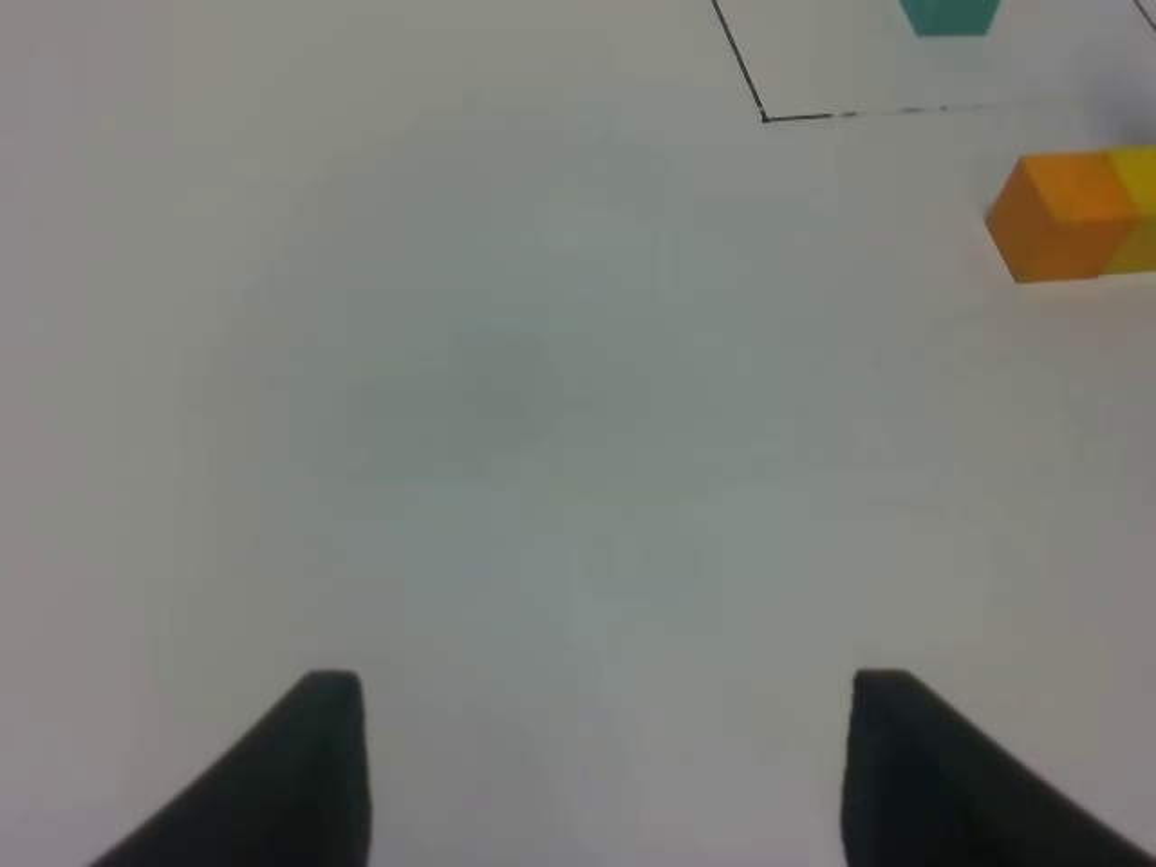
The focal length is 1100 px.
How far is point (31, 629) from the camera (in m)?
0.365
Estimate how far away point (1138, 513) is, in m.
0.415
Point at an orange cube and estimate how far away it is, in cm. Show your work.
Location: (1066, 215)
Edge pixels: (988, 217), (1140, 217)
Span in the image = 1140 - 988 = 152 px
Real span ~ 6.3 cm
Depth = focal length * real span / span in the image = 1100 * 6.3 / 152 = 45.6 cm
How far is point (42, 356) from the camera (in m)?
0.429
